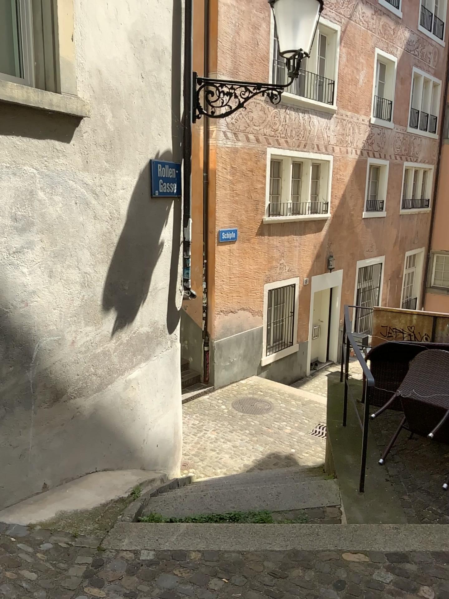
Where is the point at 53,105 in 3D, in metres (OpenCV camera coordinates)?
(-0.99, -1.11, 2.88)

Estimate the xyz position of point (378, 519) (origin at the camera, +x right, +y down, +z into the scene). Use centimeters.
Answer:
(99, 143, 321)

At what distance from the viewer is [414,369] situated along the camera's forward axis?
409 centimetres

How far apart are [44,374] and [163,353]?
1572 mm

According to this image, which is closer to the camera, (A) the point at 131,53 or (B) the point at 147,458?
(A) the point at 131,53

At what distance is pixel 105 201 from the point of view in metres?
3.61

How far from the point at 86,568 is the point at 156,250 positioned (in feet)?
8.29

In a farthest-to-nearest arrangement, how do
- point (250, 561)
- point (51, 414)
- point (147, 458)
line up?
point (147, 458)
point (51, 414)
point (250, 561)

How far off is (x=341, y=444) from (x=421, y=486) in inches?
32.8

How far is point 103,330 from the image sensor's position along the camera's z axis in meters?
3.79

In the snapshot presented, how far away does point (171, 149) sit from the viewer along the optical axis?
436 centimetres

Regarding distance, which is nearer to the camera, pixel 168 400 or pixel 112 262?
pixel 112 262

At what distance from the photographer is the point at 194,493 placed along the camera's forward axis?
3.76m

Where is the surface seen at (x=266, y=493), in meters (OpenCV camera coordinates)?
(0.30, 1.43, 3.63)

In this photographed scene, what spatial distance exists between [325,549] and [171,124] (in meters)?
3.47

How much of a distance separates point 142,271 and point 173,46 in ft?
6.54

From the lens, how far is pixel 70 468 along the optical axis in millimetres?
3607

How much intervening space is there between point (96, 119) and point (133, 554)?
9.02 ft

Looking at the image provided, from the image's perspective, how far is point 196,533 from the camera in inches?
117

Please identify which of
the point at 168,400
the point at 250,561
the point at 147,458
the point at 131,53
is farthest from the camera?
the point at 168,400

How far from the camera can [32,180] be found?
295 centimetres

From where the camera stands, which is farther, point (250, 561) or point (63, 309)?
point (63, 309)

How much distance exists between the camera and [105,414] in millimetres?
3939
